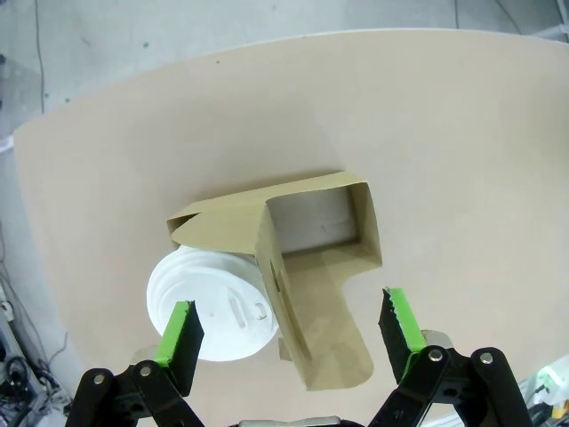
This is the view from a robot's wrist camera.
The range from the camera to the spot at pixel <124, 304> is 38 centimeters.
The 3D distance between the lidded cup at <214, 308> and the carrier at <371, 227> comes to 19 centimeters.
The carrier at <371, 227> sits 31 centimeters from the camera.
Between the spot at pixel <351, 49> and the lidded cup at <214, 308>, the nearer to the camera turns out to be the lidded cup at <214, 308>.
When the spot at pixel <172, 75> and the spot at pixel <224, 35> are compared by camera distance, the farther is the spot at pixel <224, 35>.
